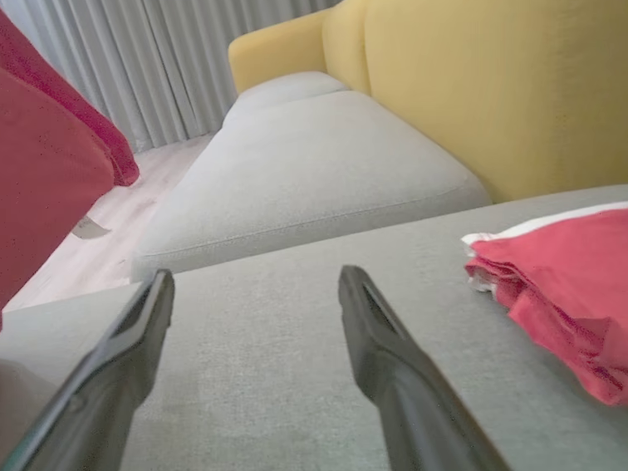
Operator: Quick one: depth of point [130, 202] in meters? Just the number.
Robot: 2.1
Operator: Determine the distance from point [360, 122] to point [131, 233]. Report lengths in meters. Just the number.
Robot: 1.2
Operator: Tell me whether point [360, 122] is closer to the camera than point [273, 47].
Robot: Yes
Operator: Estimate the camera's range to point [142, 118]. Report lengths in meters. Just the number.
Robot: 3.4
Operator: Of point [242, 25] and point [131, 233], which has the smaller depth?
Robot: point [131, 233]
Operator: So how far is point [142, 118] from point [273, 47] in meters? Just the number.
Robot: 1.5
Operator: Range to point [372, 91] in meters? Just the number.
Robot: 1.5
